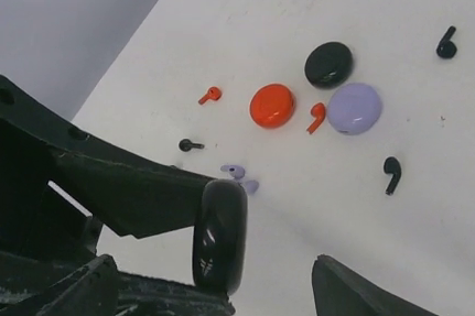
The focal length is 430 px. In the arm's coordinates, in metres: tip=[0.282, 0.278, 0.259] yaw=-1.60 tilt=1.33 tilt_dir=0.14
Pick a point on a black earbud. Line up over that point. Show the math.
Black earbud: at (446, 50)
Where the gripper would land: (232, 270)
Offset right in the picture ≈ 0.089 m
Offset up in the picture ≈ 0.236 m
Picture right, in the arm's axes = (cos(yaw), sin(yaw)) = (cos(-1.60), sin(-1.60)) = (-0.029, -1.000)
Picture up, in the arm's axes = (-sin(yaw), cos(yaw)) = (1.000, -0.029)
Move = offset right · picture right + offset up · picture up = 0.089 · (-0.029, -1.000) + 0.236 · (1.000, -0.029) = (0.233, -0.096) m
New position = tip + move = (0.282, 0.278) + (0.233, -0.096) = (0.515, 0.182) m
Distance to move = √(0.233² + (-0.096)²) = 0.252 m
Lined up before moving (within 0.02 m)? 0.252 ≥ 0.02, so no
